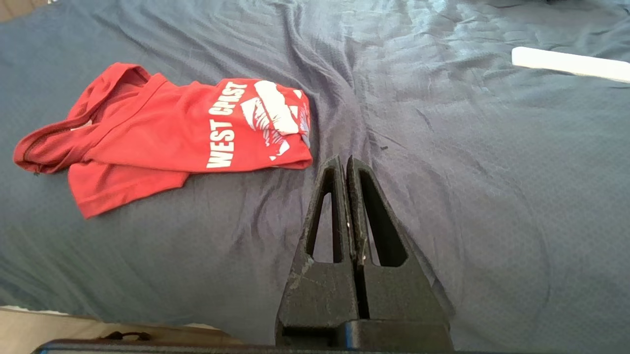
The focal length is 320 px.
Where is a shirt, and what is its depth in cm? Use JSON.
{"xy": [162, 132], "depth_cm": 36.4}
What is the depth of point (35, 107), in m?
0.40
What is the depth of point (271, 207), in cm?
31.9
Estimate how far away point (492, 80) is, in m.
0.47
